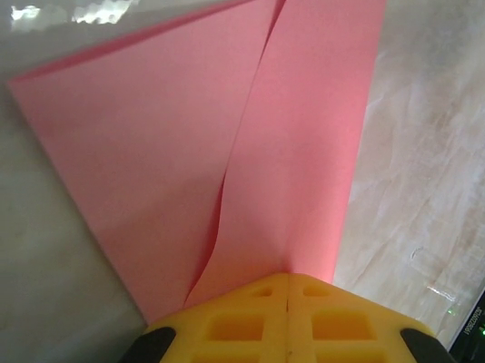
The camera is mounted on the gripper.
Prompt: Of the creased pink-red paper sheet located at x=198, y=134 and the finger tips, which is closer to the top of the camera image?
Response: The creased pink-red paper sheet located at x=198, y=134 is nearer the top of the camera image than the finger tips.

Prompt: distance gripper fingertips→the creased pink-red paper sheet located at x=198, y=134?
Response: It's 0.05 metres.

